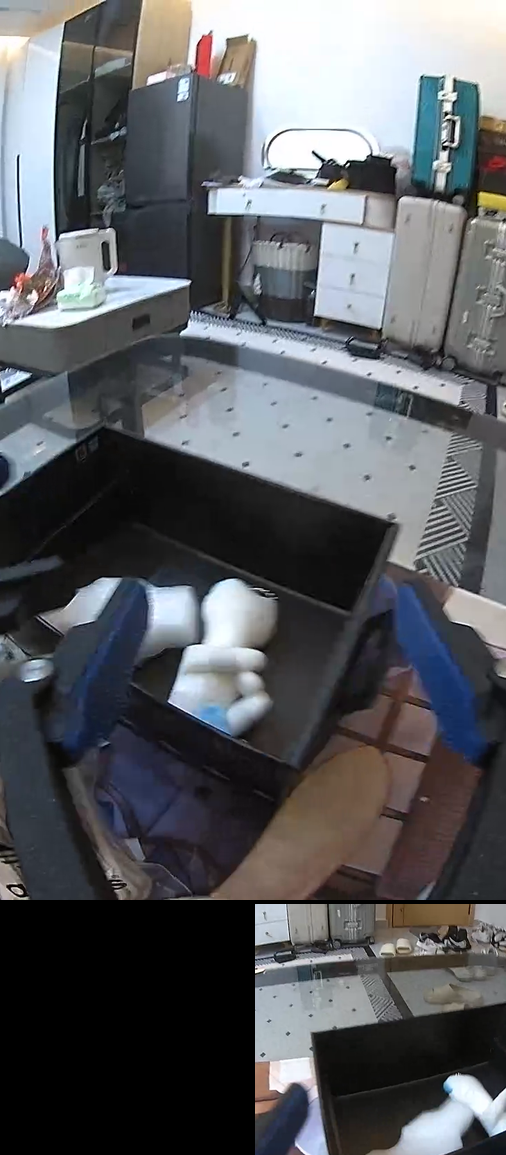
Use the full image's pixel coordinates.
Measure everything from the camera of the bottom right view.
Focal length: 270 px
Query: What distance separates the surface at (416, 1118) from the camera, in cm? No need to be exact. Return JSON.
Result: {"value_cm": 21}
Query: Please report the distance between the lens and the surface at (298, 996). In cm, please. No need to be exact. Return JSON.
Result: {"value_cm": 41}
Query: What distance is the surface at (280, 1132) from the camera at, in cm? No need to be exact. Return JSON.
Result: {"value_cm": 8}
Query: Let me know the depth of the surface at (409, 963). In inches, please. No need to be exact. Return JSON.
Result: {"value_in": 21}
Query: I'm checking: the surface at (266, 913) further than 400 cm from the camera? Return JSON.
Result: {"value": false}
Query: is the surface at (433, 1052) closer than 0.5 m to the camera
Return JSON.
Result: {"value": true}
